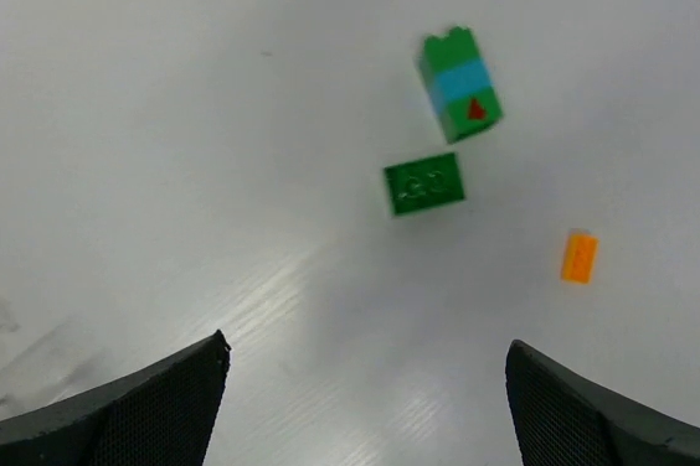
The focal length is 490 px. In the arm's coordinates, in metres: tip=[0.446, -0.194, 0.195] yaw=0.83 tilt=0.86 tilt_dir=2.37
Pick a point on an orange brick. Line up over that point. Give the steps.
Orange brick: at (581, 244)
Spot straight below the gripper: (366, 310)
Gap right in the picture: about 0.144 m
Gap up in the picture: about 0.045 m
Picture right, in the arm's axes = (cos(yaw), sin(yaw)) = (cos(0.83), sin(0.83)) = (0.675, 0.738)
Picture up, in the arm's axes = (-sin(yaw), cos(yaw)) = (-0.738, 0.675)
Move = gap right * picture right + gap up * picture up = 0.144 * (0.675, 0.738) + 0.045 * (-0.738, 0.675) = (0.064, 0.137) m
New position = tip + move = (0.446, -0.194) + (0.064, 0.137) = (0.510, -0.057) m
Distance to move = sqrt(0.064^2 + 0.137^2) = 0.151 m
Lined up before moving (within 0.02 m)? 0.151 >= 0.02, so no
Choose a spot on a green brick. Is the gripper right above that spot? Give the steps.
Green brick: at (427, 182)
Spot straight below the gripper: (366, 310)
Gap right in the picture: about 0.038 m
Gap up in the picture: about 0.082 m
Picture right, in the arm's axes = (cos(yaw), sin(yaw)) = (cos(0.83), sin(0.83)) = (0.675, 0.738)
Picture up, in the arm's axes = (-sin(yaw), cos(yaw)) = (-0.738, 0.675)
Move = gap right * picture right + gap up * picture up = 0.038 * (0.675, 0.738) + 0.082 * (-0.738, 0.675) = (-0.035, 0.083) m
New position = tip + move = (0.446, -0.194) + (-0.035, 0.083) = (0.411, -0.111) m
Distance to move = sqrt((-0.035)^2 + 0.083^2) = 0.090 m
Lined up (within 0.02 m)? 0.090 >= 0.02, so no
